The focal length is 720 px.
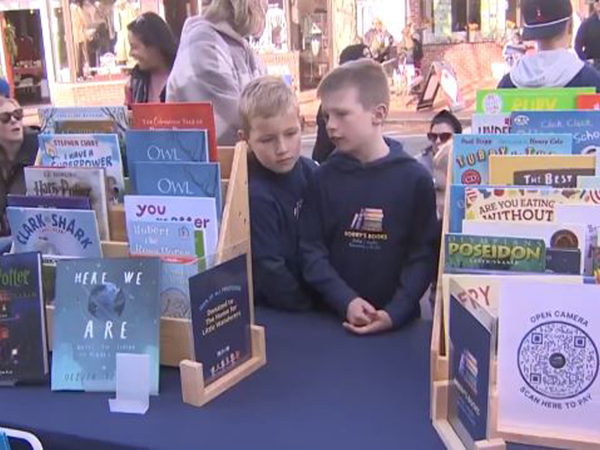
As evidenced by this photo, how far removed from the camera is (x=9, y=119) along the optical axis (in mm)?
3671

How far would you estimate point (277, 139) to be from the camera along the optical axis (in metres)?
1.91

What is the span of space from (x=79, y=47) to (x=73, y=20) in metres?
0.46

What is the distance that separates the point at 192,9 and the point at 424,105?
4.78 meters

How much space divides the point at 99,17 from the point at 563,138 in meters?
12.0

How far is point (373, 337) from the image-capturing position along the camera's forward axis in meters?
1.72

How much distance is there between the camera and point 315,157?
3685mm

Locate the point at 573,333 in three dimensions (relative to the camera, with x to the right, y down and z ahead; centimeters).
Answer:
(45, 18, 119)

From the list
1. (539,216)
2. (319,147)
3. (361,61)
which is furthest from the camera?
(319,147)

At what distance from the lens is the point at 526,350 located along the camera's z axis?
122 cm

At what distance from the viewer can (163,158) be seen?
5.74ft

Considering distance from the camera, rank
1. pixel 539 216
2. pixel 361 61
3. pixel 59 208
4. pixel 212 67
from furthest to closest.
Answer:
pixel 212 67 → pixel 361 61 → pixel 59 208 → pixel 539 216

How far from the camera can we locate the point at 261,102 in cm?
189

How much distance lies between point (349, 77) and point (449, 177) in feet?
1.45

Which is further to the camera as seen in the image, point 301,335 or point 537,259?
point 301,335

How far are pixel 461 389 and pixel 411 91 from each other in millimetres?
10915

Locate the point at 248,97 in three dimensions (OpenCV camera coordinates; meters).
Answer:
(-0.14, -0.34, 1.93)

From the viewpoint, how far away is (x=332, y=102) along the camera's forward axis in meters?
1.92

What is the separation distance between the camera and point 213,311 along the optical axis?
1504 millimetres

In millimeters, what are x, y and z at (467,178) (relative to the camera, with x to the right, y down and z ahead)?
(382, -107, 1663)

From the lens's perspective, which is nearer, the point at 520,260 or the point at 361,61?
the point at 520,260

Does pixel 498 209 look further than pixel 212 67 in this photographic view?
No

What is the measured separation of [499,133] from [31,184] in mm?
1174
